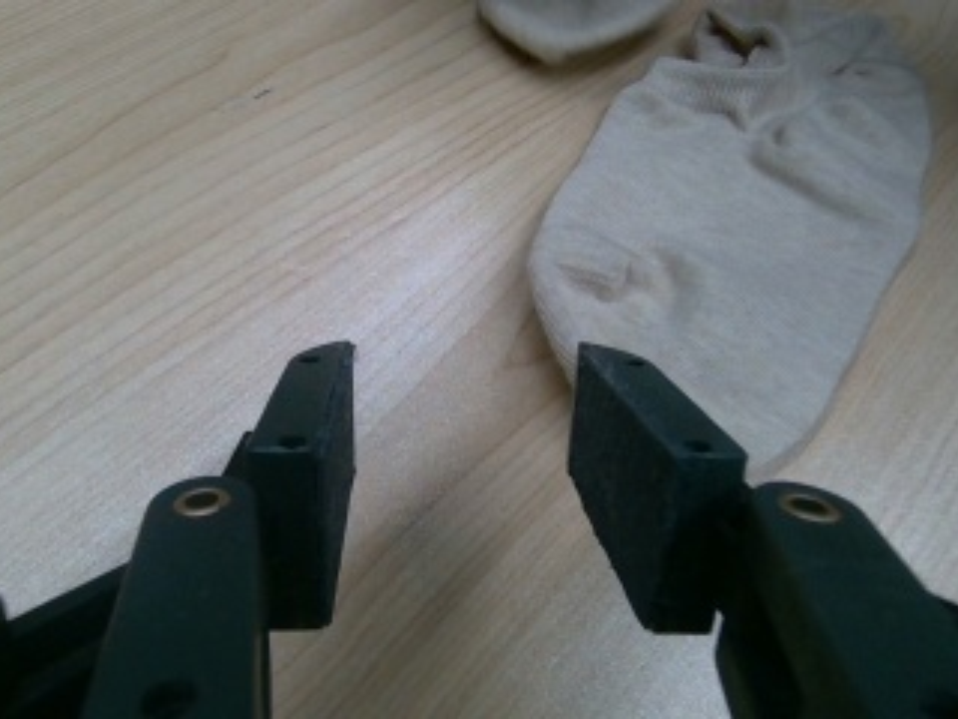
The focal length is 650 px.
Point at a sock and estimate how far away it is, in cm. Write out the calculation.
Location: (728, 232)
Edges: (600, 128), (885, 287)
Size in the image = √((885 - 600)² + (287 - 128)²) = 326 px
True size ≈ 8.5 cm
Depth = focal length × true size / size in the image = 650 × 8.5 / 326 = 16.9 cm
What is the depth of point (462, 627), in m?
0.120
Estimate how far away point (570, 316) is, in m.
0.150
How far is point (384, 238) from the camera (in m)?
0.164
